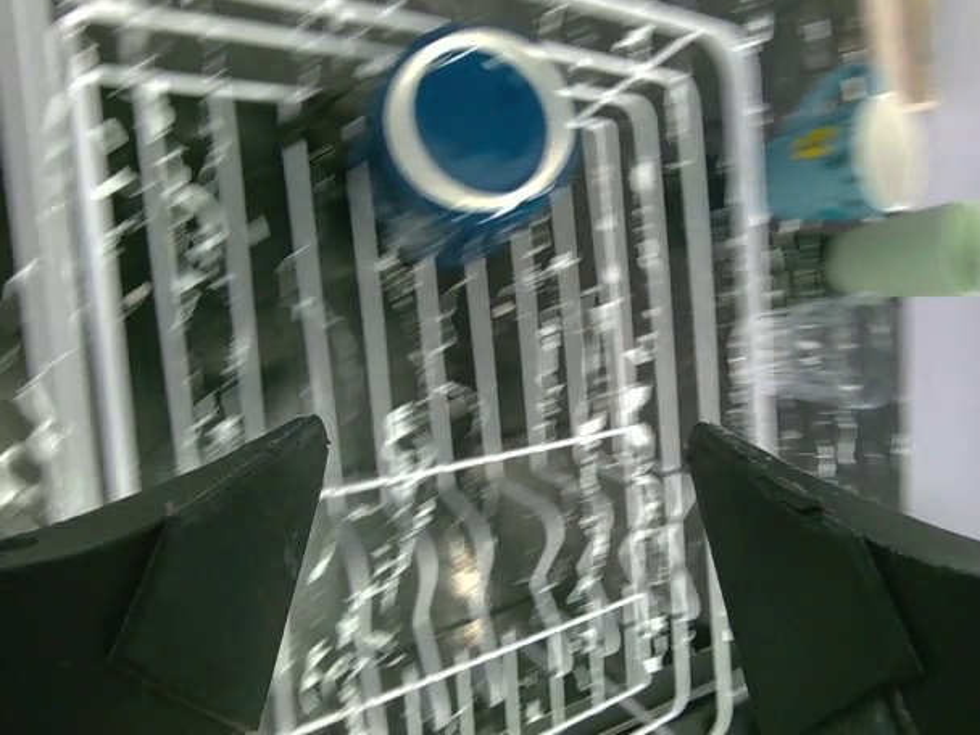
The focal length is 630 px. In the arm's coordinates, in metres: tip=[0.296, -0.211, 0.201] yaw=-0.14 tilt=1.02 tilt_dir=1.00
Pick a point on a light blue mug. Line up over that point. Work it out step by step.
Light blue mug: at (847, 153)
Spot straight below the gripper: (295, 398)
Offset right in the picture ~ 0.328 m
Offset up in the picture ~ 0.160 m
Picture right, in the arm's axes = (cos(yaw), sin(yaw)) = (cos(-0.14), sin(-0.14)) = (0.990, -0.140)
Picture up, in the arm's axes = (-sin(yaw), cos(yaw)) = (0.140, 0.990)
Move = offset right * picture right + offset up * picture up = 0.328 * (0.990, -0.140) + 0.160 * (0.140, 0.990) = (0.347, 0.112) m
Goal = tip + move = (0.296, -0.211) + (0.347, 0.112) = (0.643, -0.099) m
Distance to move = sqrt(0.347**2 + 0.112**2) = 0.365 m
Lined up before the move (within 0.02 m)? 0.365 >= 0.02, so no
